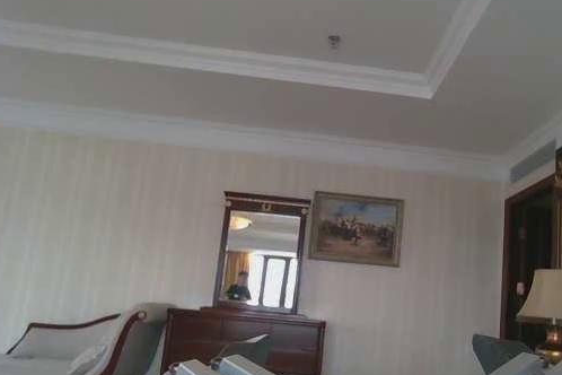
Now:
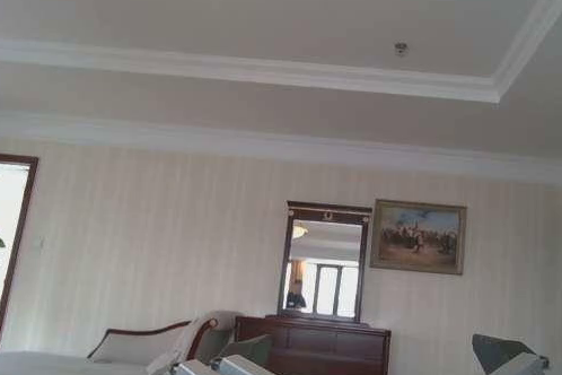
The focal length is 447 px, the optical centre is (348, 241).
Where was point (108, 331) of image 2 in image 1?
[31, 325]
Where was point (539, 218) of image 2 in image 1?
[473, 212]
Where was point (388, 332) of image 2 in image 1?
[323, 323]
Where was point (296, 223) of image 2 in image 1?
[237, 214]
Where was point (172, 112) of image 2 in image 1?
[101, 96]
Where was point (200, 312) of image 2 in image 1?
[131, 304]
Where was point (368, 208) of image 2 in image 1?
[307, 200]
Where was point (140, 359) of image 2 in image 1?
[64, 354]
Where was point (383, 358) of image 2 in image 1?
[317, 349]
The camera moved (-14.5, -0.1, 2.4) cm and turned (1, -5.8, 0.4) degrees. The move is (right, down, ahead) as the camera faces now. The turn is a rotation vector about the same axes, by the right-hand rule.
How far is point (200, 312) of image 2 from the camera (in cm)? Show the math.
Match in image 1: (131, 304)
Lens distortion: small
Corrected for the turn = (131, 304) rotated by (-1, 5.8, -0.4) degrees = (184, 310)
Shift in x = 184 − 200 = -16 px
Pixels from centre = 184 − 348 = -164 px
Depth = (focal length × move right − pixels from centre × move ahead) ÷ shift = (447 × (-14.5) − (-164) × 2.4) ÷ (-16) = (-6481.5 − (-393.6)) ÷ (-16) = -6087.9 ÷ (-16) = 380.5 cm
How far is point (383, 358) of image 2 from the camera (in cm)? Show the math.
Match in image 1: (317, 349)
Lens distortion: small
Corrected for the turn = (317, 349) rotated by (-1, 5.8, -0.4) degrees = (363, 357)
Shift in x = 363 − 383 = -20 px
Pixels from centre = 363 − 348 = 15 px
Depth = (focal length × move right − pixels from centre × move ahead) ÷ shift = (447 × (-14.5) − 15 × 2.4) ÷ (-20) = (-6481.5 − 36) ÷ (-20) = -6517.5 ÷ (-20) = 325.9 cm
